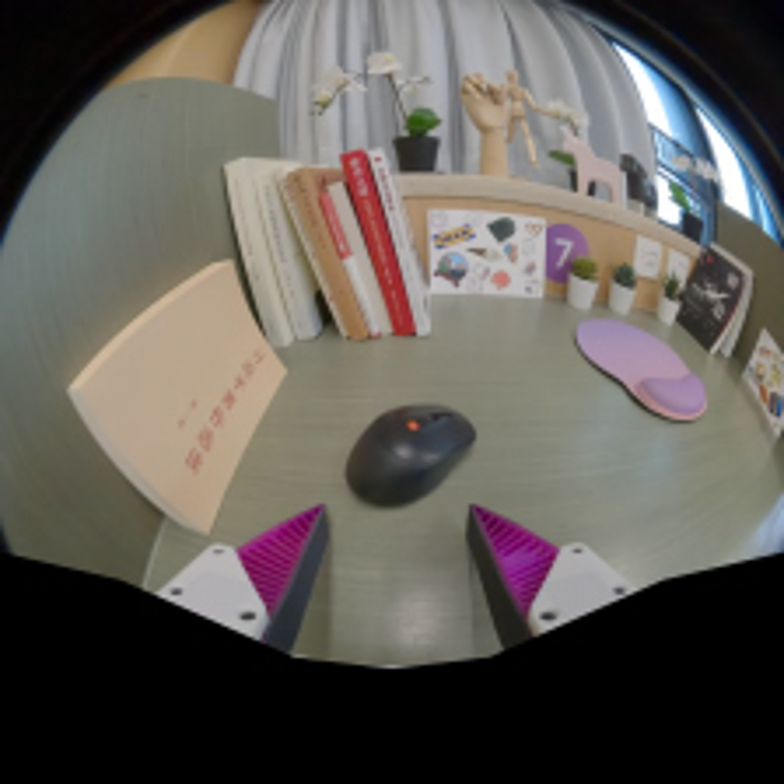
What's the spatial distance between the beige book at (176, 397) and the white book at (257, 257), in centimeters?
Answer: Approximately 20.9 centimeters.
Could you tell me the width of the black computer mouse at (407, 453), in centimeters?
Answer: Approximately 6.1 centimeters.
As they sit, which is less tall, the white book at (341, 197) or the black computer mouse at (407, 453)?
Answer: It's the black computer mouse.
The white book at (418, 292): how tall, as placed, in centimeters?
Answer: It's 22.8 centimeters tall.
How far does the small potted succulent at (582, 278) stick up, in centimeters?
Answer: It's 8.2 centimeters tall.
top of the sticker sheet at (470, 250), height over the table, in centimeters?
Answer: It reaches 13.4 centimeters.
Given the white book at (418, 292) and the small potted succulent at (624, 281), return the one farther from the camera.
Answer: The small potted succulent, I'd say.
